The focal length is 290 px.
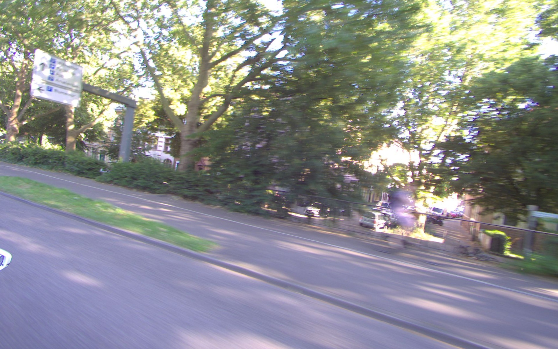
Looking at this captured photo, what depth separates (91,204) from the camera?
28.1ft

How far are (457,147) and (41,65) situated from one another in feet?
73.5

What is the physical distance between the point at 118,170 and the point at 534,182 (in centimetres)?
2011

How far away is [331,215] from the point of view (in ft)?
34.1

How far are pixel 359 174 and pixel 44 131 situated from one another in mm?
46957

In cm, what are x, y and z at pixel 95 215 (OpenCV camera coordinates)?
(-474, 82, 735)

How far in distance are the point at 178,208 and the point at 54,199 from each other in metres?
3.82

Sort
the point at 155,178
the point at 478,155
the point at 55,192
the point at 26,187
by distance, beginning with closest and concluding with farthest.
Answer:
the point at 55,192 → the point at 26,187 → the point at 155,178 → the point at 478,155

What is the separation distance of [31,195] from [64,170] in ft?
36.3

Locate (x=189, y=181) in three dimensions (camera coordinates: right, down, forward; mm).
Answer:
(-3949, -57, 12530)

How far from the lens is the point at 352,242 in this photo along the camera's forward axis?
25.6ft

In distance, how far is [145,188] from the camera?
46.6ft

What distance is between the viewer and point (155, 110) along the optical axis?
1127 inches

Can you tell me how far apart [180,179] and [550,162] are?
1656 centimetres

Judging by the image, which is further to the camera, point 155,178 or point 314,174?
point 155,178

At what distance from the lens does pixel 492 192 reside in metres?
16.8

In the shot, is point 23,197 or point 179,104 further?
point 179,104

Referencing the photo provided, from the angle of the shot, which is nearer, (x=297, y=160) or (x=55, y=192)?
(x=297, y=160)

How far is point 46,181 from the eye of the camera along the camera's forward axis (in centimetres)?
1371

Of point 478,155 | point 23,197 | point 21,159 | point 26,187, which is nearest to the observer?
point 23,197

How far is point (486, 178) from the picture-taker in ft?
57.8

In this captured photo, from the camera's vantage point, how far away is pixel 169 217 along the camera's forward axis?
26.9 feet

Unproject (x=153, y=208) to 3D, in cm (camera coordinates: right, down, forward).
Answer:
(-422, 85, 957)
